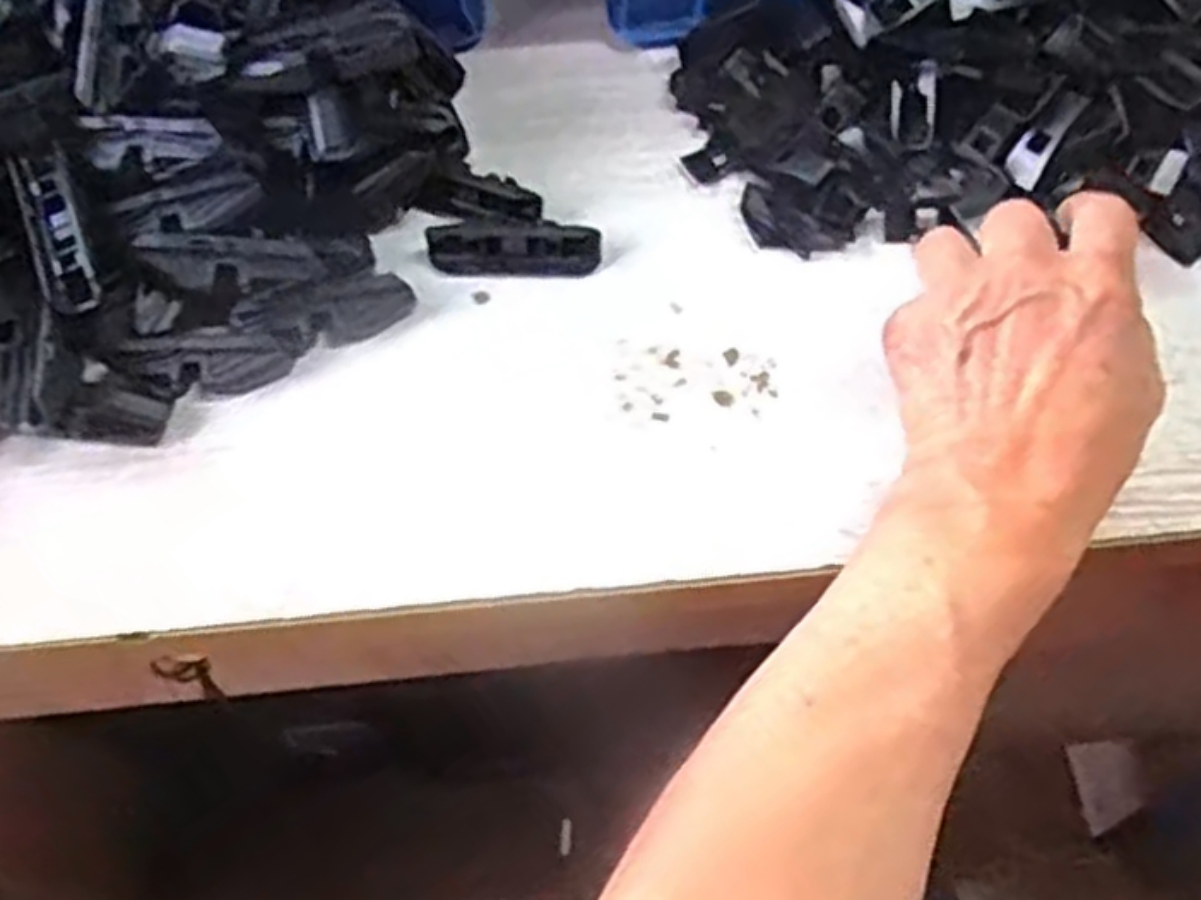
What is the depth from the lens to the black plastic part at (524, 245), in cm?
47.0
